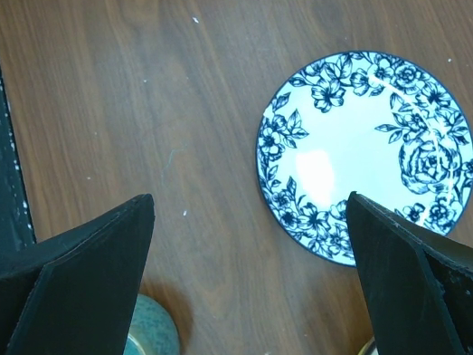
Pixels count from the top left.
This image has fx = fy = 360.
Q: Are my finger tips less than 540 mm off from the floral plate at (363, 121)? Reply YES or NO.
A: YES.
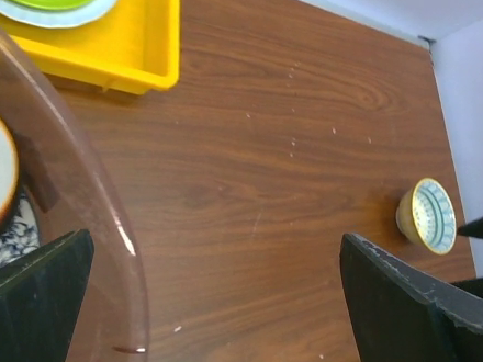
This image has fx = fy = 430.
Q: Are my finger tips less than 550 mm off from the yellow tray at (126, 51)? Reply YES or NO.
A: YES.
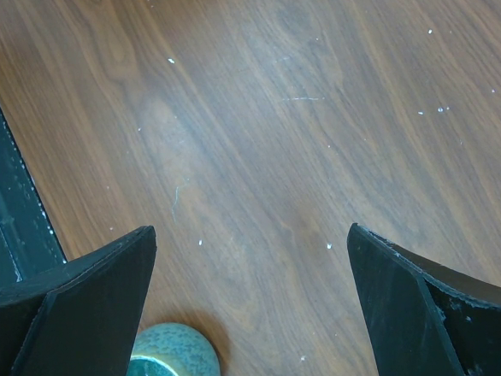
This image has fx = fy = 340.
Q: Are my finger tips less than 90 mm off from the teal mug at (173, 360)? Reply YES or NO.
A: NO.
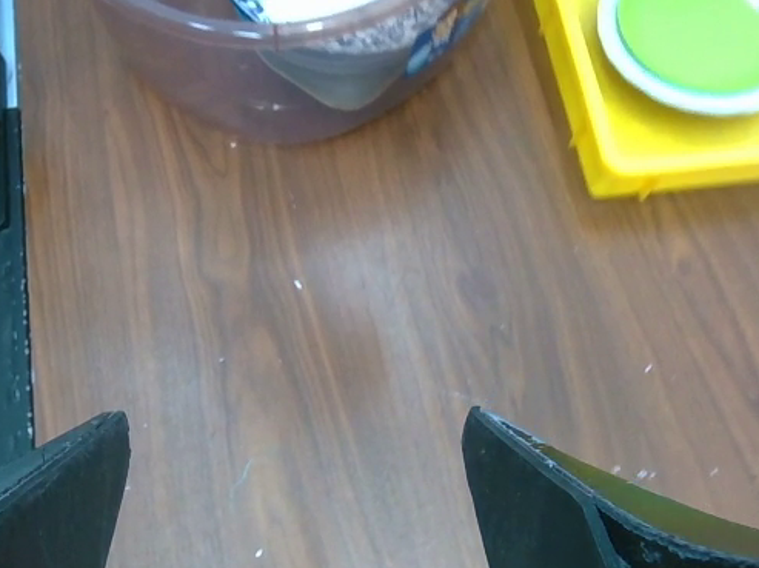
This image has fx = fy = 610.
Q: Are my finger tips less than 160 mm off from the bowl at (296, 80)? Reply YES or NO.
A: NO.
